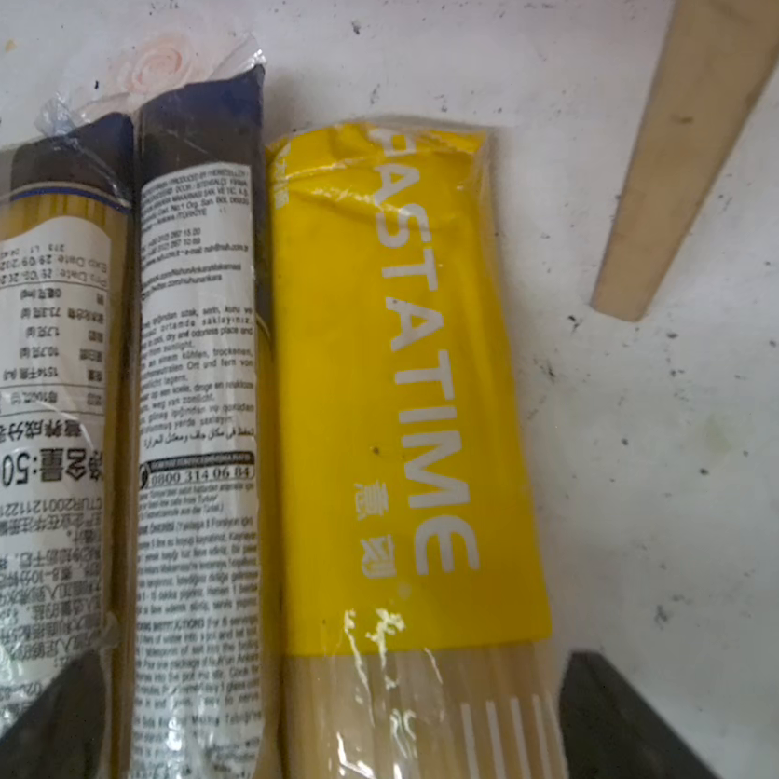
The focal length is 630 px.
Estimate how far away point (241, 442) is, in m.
0.17
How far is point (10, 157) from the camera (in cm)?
19.1
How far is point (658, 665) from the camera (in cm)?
16.2
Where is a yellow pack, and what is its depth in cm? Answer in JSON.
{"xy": [411, 545], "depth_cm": 15.4}
